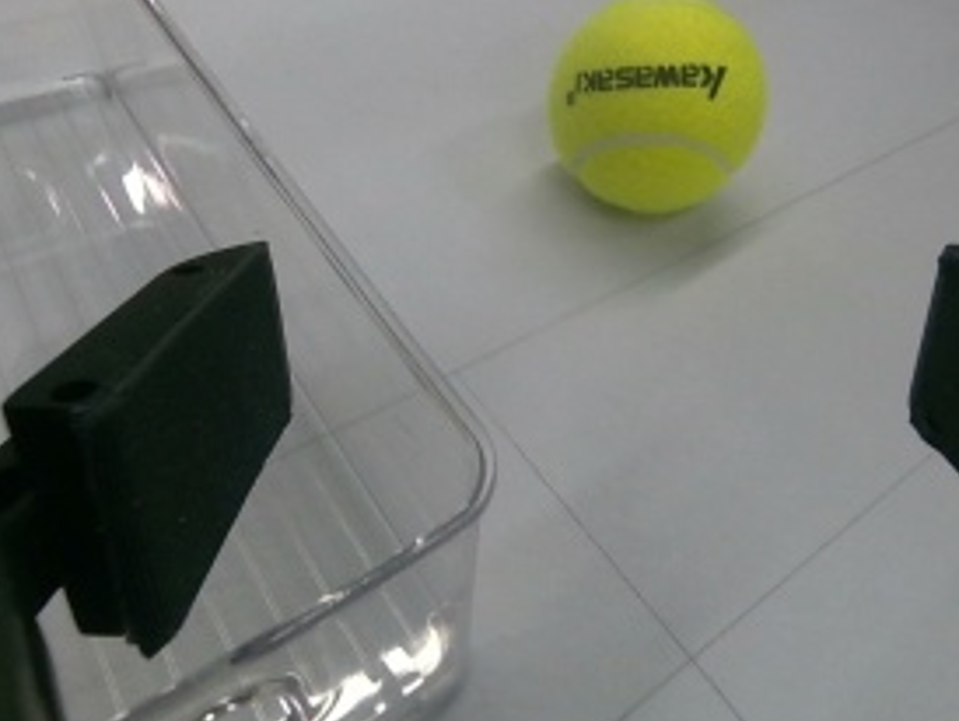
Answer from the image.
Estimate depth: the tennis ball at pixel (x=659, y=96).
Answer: Somewhere near 20.8 cm.
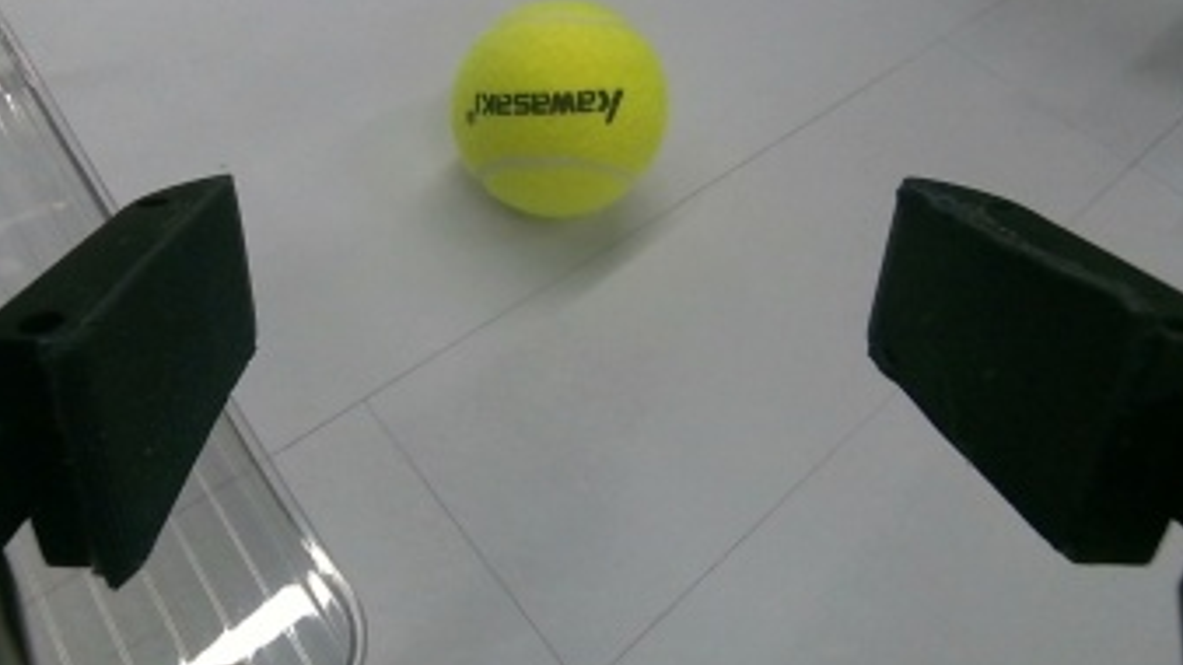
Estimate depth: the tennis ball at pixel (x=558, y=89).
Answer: Somewhere near 20.9 cm.
